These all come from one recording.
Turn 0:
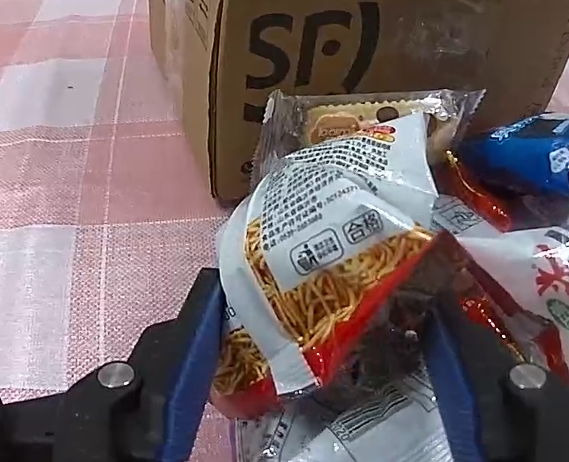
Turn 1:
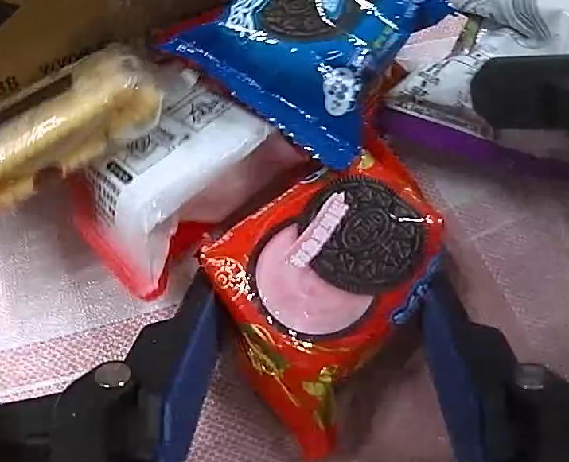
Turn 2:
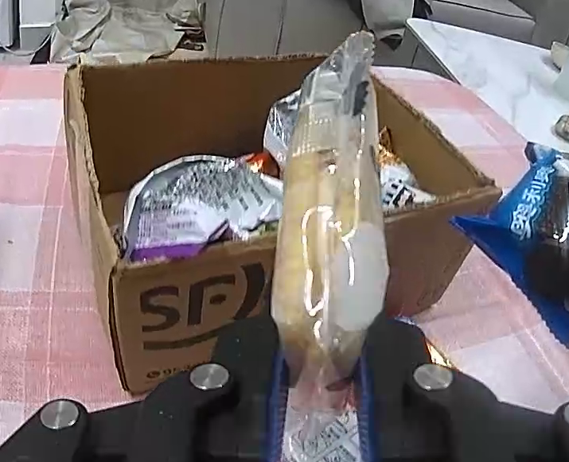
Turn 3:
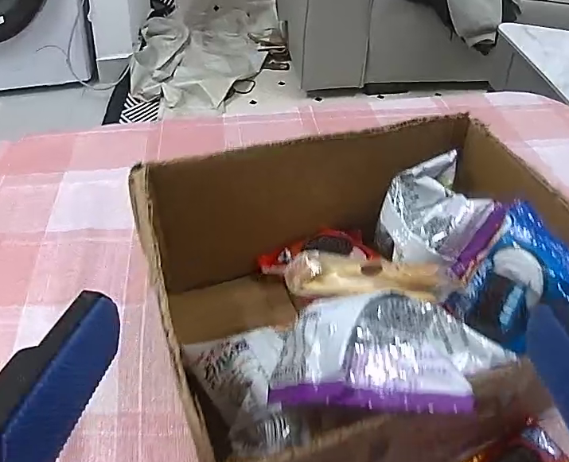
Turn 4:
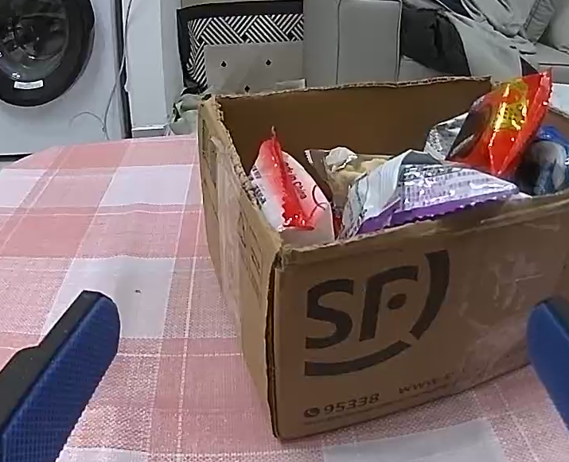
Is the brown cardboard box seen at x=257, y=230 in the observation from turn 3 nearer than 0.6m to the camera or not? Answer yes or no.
yes

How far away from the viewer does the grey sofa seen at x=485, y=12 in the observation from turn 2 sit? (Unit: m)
1.969

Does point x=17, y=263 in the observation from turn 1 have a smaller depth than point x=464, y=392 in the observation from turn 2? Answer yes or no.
no

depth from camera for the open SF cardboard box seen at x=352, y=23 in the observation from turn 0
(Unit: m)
0.209

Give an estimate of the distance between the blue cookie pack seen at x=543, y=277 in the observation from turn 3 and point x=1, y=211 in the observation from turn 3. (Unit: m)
0.484

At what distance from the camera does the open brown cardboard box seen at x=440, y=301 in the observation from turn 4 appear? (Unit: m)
0.243

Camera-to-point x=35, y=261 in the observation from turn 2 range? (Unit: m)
0.361

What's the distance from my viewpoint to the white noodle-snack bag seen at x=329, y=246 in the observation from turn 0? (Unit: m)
0.102

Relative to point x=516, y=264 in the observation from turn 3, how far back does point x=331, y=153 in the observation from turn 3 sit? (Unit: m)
0.097

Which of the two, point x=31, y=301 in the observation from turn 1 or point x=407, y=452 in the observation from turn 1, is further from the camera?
point x=31, y=301 in the observation from turn 1

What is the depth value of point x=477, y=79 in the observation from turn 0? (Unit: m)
0.266

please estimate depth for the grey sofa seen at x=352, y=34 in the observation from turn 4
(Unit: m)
1.786

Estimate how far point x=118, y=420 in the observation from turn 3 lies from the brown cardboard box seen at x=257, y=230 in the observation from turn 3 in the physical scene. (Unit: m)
0.172

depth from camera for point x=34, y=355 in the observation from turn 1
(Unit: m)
0.177

